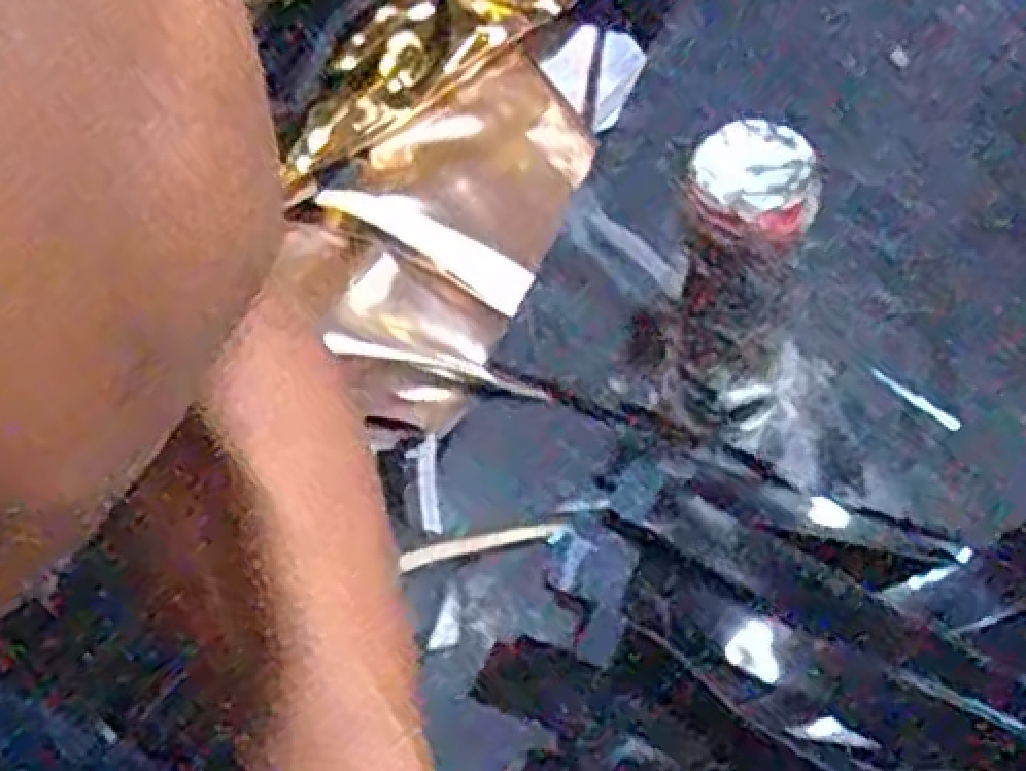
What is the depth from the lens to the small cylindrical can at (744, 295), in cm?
50.6
